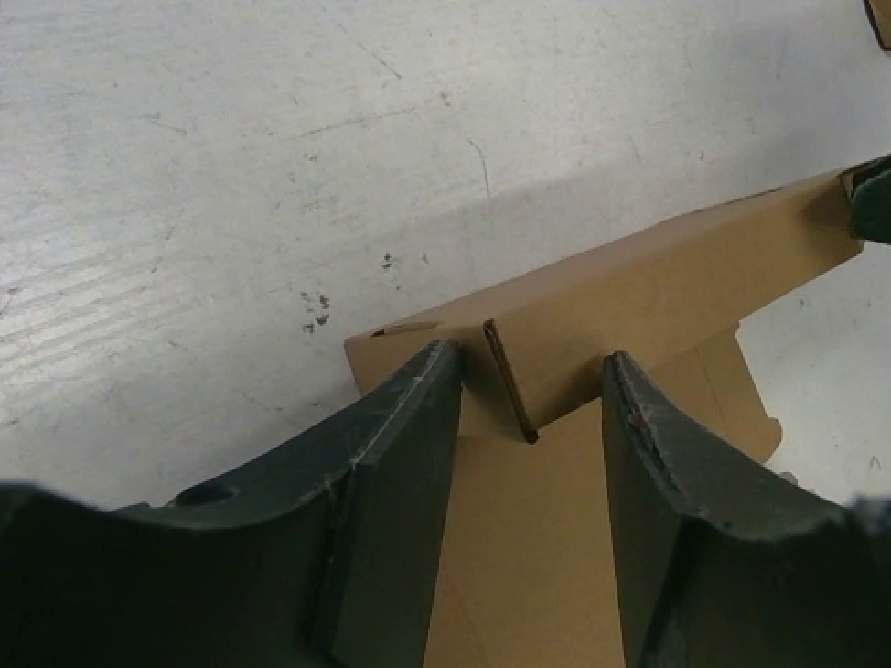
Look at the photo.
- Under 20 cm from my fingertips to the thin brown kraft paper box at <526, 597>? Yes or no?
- yes
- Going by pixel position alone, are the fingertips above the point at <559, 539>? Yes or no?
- yes
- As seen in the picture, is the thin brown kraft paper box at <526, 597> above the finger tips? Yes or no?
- no
